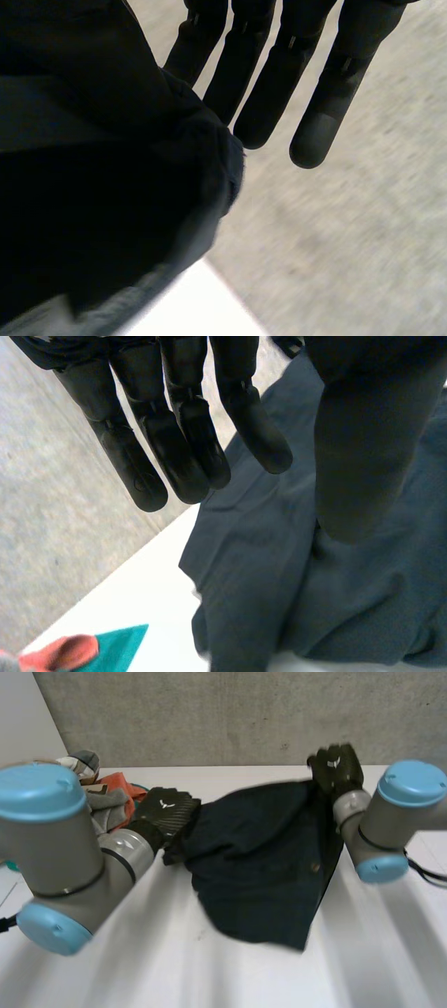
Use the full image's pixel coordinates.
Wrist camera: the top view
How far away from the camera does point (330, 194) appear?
1.667 feet

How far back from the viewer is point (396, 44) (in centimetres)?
48.0

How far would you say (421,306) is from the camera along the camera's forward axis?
19.22 inches

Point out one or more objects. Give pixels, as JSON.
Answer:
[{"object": "cloth", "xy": [65, 209]}]

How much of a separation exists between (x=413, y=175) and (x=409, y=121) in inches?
3.25

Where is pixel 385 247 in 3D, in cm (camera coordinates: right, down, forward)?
(25.2, 12.4, 49.5)

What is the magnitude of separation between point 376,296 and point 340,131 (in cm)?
26.4

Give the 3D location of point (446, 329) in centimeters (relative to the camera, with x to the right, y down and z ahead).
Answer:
(33.2, 24.0, 48.3)

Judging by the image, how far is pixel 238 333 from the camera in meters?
0.476

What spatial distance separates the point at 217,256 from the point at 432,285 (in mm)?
333

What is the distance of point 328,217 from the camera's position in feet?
1.670

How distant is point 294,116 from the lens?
0.513 meters

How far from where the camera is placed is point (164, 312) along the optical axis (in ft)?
1.267

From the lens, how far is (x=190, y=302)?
1.425 ft

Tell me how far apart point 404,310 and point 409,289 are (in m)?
0.034
